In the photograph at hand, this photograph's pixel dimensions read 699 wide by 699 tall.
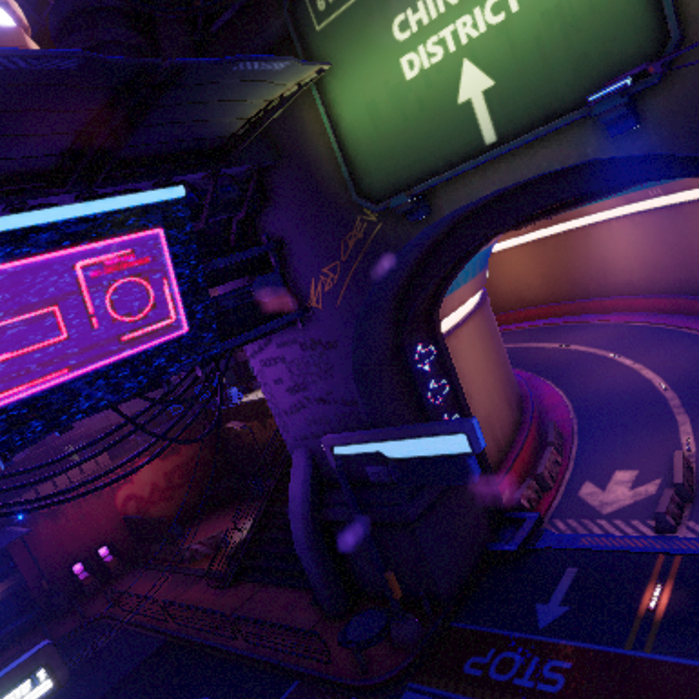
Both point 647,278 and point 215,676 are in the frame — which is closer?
point 215,676

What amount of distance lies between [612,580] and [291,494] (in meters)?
11.0

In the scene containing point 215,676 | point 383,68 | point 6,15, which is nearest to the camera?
point 383,68

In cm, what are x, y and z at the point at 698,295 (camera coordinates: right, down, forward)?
(2375, -364, 3891)

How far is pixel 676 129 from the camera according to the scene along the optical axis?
10941mm

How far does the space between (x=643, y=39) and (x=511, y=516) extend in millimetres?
17199

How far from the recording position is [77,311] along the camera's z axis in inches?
498

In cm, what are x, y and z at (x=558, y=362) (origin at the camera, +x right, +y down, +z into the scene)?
(1517, 99, 4153)

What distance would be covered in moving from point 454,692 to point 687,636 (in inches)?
247

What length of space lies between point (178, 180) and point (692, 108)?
37.3 feet

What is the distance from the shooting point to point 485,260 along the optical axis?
91.4ft

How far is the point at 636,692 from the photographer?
13.2 m

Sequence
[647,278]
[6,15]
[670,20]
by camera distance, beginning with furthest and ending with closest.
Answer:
[647,278], [6,15], [670,20]

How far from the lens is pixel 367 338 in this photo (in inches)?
729

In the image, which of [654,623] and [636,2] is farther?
[654,623]

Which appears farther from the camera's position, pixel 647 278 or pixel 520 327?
pixel 520 327

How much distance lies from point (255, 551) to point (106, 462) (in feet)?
43.6

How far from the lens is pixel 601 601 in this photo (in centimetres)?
1660

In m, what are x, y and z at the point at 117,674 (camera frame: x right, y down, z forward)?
(-9.48, 13.34, 23.43)

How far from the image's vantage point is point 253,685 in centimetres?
1925

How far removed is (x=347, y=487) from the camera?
17.3 m

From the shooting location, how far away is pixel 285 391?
20.7m

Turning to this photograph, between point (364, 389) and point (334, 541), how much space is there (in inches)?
256
